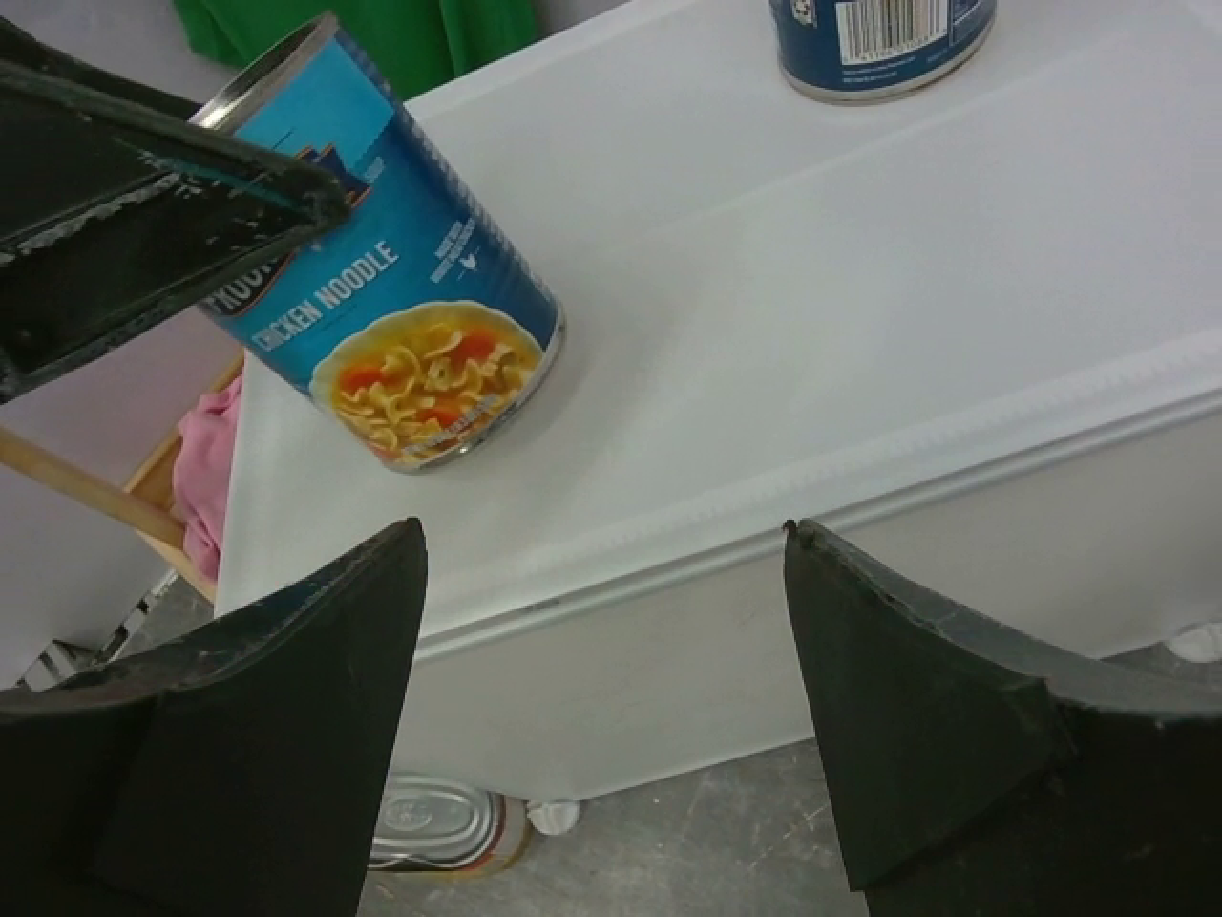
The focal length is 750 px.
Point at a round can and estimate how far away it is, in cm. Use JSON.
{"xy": [409, 323], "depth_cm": 20.7}
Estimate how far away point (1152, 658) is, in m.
0.43
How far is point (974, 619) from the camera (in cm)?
9.6
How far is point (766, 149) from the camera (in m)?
0.29
